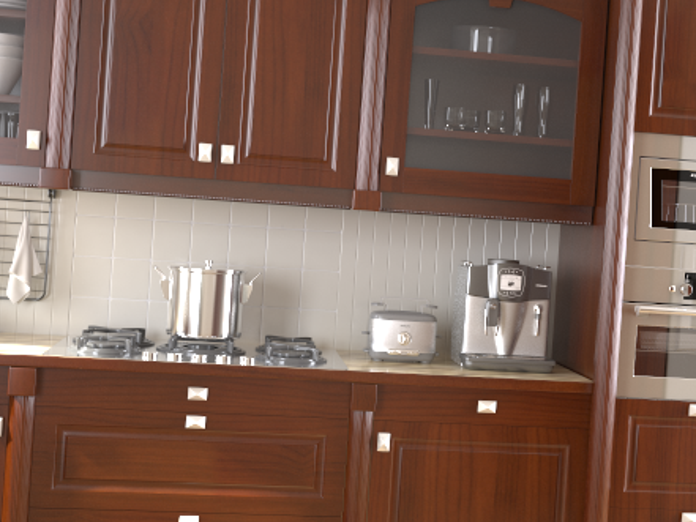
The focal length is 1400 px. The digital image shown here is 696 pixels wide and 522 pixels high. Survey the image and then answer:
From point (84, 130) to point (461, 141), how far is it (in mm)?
1047

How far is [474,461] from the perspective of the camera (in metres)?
3.90

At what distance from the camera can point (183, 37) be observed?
12.9 ft

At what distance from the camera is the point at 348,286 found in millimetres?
4444

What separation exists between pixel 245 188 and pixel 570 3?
1078mm

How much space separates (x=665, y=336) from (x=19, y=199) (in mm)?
1988

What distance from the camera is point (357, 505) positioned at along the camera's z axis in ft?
12.7

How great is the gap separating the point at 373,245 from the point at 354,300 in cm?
19

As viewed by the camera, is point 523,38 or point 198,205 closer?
point 523,38

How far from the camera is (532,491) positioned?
3.92 meters

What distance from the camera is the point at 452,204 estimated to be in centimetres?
401

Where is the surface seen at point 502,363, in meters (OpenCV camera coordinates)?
(0.45, 0.30, 4.03)

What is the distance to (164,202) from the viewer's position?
4.39 metres

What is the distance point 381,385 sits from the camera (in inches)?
153

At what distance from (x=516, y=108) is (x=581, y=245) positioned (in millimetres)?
486

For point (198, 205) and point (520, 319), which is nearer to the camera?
point (520, 319)

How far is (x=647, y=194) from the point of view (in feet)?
12.9

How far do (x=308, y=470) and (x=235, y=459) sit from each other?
0.20 m

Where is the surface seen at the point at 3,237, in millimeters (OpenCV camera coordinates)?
(-1036, -73, 4362)

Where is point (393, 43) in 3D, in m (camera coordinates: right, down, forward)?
(0.13, -0.62, 3.97)

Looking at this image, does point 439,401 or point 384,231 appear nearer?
point 439,401
